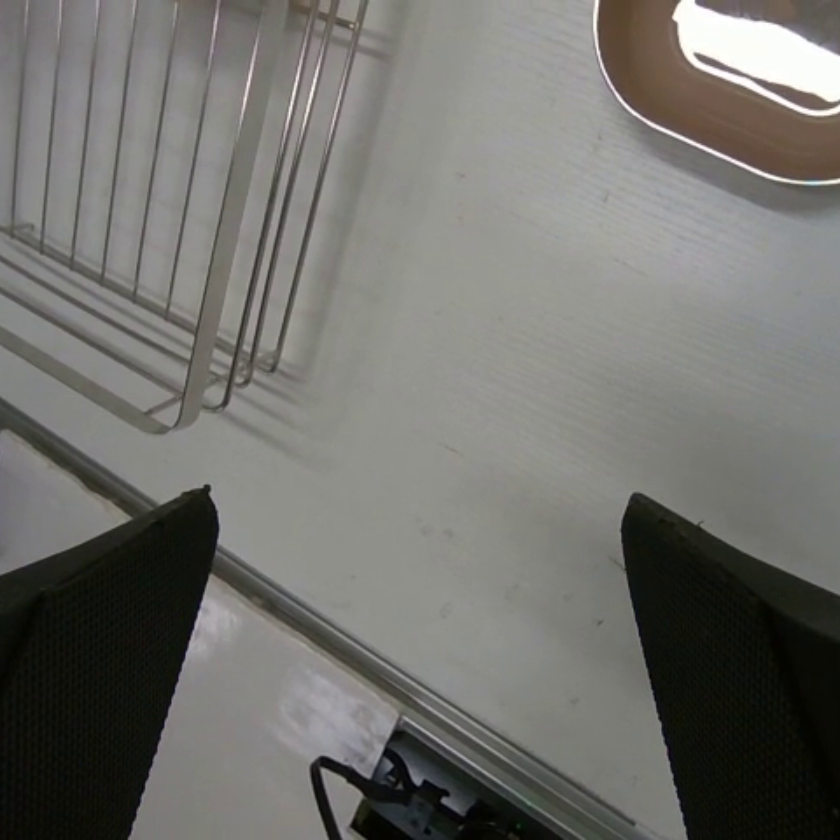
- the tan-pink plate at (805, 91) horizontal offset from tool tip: Right 153 millimetres
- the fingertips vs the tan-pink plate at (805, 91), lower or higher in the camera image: Lower
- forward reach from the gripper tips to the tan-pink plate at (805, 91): 204 millimetres
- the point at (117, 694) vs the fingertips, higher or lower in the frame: Lower
